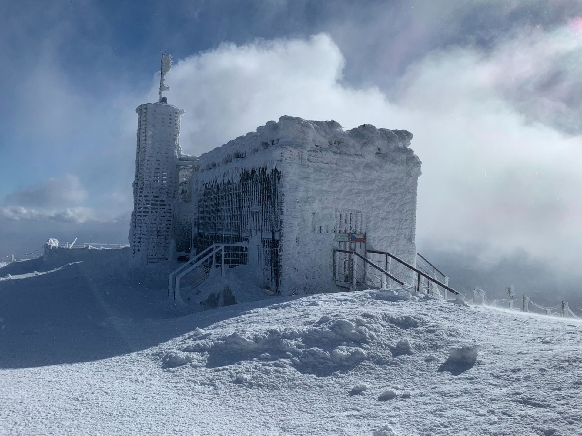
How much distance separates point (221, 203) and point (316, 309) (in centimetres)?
861

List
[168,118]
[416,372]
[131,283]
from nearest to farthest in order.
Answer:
[416,372] → [131,283] → [168,118]

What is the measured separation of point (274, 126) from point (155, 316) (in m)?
6.54

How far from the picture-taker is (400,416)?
4.02 meters

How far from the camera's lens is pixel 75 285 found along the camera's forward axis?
13336 millimetres

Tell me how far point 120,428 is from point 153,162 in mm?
15007

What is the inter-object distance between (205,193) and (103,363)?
11.1 meters

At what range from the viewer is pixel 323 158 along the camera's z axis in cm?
1215

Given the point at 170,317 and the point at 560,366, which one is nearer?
the point at 560,366

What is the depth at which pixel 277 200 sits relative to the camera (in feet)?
38.1

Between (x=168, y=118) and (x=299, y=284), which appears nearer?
(x=299, y=284)

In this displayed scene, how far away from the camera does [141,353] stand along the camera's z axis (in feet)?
22.5

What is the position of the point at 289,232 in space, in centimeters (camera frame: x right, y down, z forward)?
(-4, 42, 1143)

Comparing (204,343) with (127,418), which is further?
(204,343)

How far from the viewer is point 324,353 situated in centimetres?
566

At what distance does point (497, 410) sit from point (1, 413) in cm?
532

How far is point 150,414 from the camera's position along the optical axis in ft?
14.6

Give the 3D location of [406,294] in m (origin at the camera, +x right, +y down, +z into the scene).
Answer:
(2.43, 1.61, 8.41)

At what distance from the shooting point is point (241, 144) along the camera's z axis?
1437 cm

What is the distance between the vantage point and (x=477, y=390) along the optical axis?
4250 mm

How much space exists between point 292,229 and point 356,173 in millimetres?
3040

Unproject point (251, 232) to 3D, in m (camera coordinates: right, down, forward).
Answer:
(-1.27, 0.49, 12.94)

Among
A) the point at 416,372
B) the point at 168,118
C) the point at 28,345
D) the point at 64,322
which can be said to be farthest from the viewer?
the point at 168,118
